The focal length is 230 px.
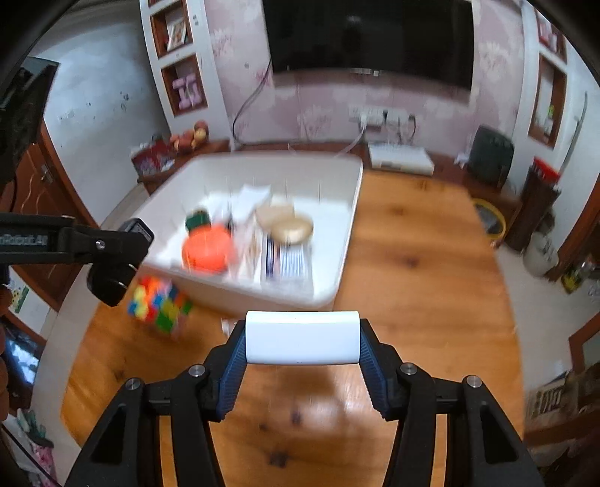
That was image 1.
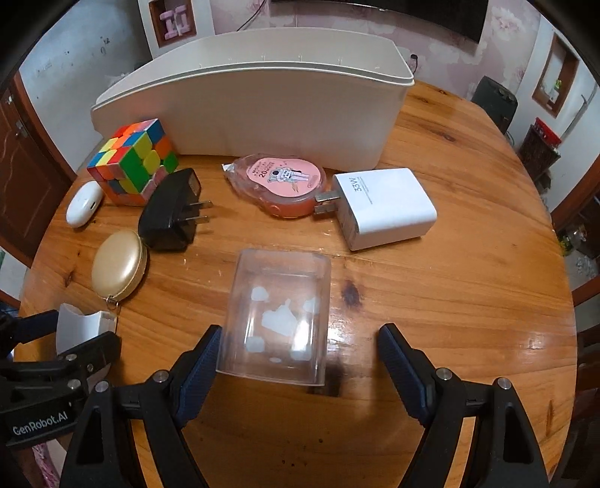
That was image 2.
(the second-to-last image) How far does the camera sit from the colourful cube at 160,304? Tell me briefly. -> I'd estimate 21.8 cm.
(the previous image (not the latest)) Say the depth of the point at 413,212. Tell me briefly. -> Maybe 35.6 cm.
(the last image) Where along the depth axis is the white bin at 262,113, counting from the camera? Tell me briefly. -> I'd say 12.5 cm.
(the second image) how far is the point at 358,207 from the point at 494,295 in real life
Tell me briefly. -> Straight line: 12.1 cm.
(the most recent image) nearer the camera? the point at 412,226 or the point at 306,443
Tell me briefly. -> Going with the point at 306,443.
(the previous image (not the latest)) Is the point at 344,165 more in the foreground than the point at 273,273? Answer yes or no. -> no
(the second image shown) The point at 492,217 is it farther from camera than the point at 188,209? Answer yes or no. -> yes
